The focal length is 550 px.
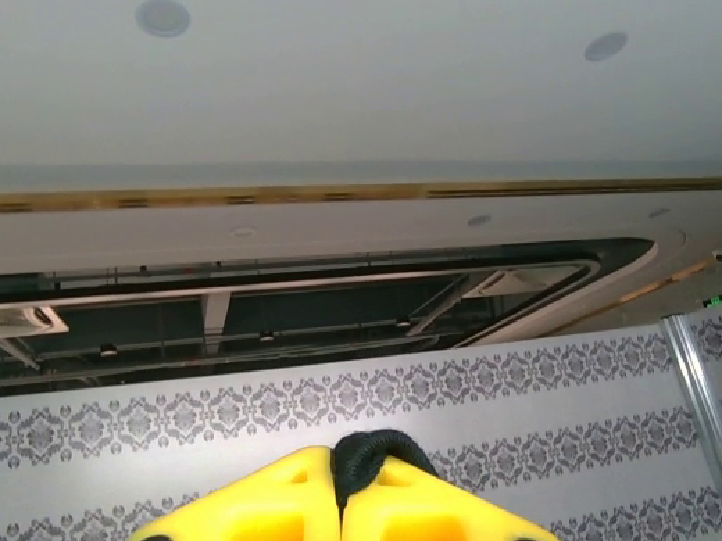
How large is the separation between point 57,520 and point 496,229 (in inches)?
120.95

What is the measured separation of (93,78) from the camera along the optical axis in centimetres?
159.8

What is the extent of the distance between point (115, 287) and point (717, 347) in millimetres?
3304

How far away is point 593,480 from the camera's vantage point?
888mm

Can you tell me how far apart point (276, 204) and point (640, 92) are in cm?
158.4

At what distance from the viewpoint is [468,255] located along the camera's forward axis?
3949 mm

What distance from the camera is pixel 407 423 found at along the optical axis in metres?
0.831

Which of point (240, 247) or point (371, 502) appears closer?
point (371, 502)

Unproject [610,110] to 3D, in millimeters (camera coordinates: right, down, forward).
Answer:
(1030, -663, 2303)

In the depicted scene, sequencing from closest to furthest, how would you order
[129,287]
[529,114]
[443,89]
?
[443,89] → [529,114] → [129,287]

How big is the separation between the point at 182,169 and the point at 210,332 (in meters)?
2.890

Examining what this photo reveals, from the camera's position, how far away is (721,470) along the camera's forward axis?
0.940 m

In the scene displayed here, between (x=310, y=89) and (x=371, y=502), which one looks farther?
(x=310, y=89)

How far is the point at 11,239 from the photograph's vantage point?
2475 millimetres

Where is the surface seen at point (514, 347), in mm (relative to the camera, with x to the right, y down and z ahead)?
(260, 131, 936)

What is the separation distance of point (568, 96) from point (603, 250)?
246.7 cm

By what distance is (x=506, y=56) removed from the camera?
6.069ft

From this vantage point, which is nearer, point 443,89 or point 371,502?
point 371,502

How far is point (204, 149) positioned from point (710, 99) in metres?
2.103

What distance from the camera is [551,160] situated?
2.676 m

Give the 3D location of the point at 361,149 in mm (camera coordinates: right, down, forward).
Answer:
(1, -502, 2279)

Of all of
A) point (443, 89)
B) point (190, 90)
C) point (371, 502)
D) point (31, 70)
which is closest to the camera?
point (371, 502)

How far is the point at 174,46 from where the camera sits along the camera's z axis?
154.2 cm
